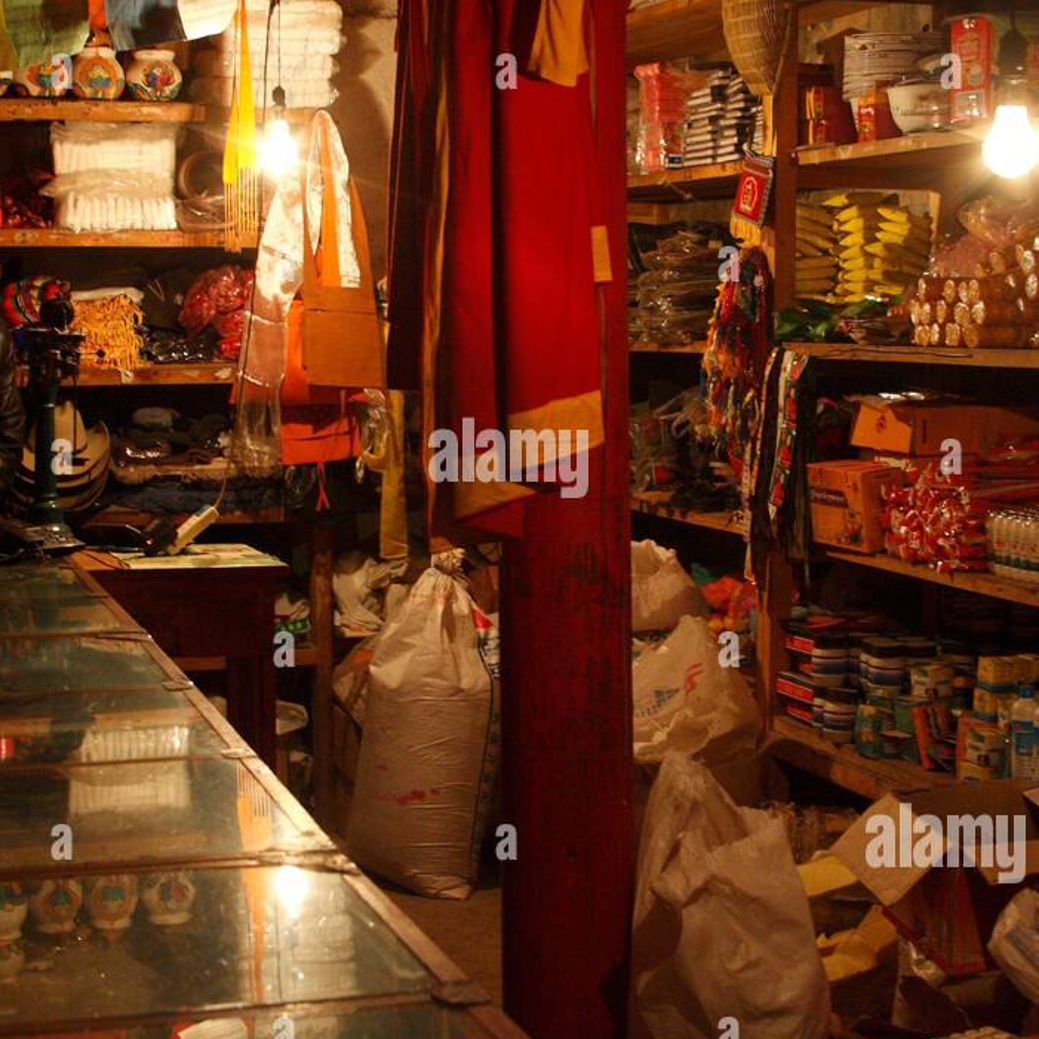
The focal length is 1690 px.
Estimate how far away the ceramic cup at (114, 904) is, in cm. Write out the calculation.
Edges: (112, 875), (112, 934)
Actual size ≈ 6.7 cm
Size in pixels = 934 − 875 = 59 px
Distance = focal length × actual size / size in pixels = 1690 × 6.7 / 59 = 191.9 cm
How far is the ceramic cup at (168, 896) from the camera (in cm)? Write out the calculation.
Edges: (139, 896), (196, 896)
Actual size ≈ 6.6 cm
Size in pixels = 196 − 139 = 57 px
Distance = focal length × actual size / size in pixels = 1690 × 6.6 / 57 = 195.7 cm
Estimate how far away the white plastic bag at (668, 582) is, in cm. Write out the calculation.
Edges: (650, 540), (650, 635)
Actual size ≈ 29.9 cm
Size in pixels = 635 − 540 = 95 px
Distance = focal length × actual size / size in pixels = 1690 × 29.9 / 95 = 531.9 cm
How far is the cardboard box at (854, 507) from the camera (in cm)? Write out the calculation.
Edges: (806, 475), (902, 475)
Actual size ≈ 25.5 cm
Size in pixels = 902 − 806 = 96 px
Distance = focal length × actual size / size in pixels = 1690 × 25.5 / 96 = 448.9 cm
